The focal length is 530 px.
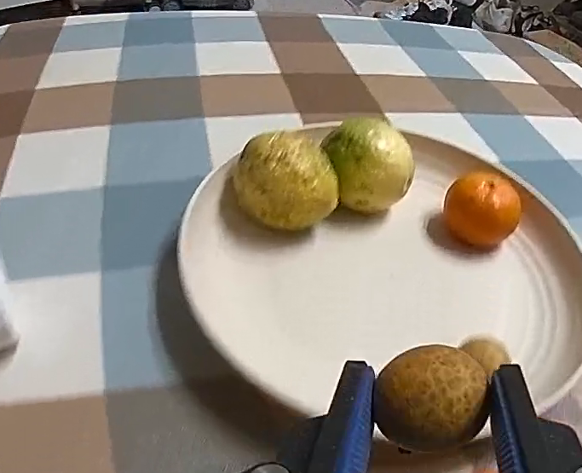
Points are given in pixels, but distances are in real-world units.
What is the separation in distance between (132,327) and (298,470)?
19.0 centimetres

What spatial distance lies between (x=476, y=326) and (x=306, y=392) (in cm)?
10.4

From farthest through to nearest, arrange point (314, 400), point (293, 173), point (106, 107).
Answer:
point (106, 107) → point (293, 173) → point (314, 400)

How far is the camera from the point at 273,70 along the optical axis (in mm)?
470

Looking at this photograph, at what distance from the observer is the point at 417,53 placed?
1.789 feet

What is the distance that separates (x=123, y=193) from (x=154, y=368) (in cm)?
13.1

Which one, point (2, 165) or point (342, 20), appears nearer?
point (2, 165)

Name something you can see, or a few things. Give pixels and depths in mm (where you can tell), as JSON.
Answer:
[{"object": "brownish round fruit", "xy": [431, 396], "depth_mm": 113}, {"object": "cream plate", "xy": [378, 297], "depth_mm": 279}, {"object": "smaller brown fruit", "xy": [486, 354]}]

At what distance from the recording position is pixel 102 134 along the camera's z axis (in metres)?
0.373

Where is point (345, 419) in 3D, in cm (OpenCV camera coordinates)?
(0.9, 3.5, 9.6)

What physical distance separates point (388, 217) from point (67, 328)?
0.204 m

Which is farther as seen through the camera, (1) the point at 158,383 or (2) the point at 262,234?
(2) the point at 262,234

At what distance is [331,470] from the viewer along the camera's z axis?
82 millimetres

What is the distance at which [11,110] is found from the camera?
1.272 feet

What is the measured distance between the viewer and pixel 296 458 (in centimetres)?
9.0

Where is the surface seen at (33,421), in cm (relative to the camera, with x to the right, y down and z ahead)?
(-12.4, 8.1, 21.2)

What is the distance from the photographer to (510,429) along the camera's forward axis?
87mm

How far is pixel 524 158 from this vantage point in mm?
415
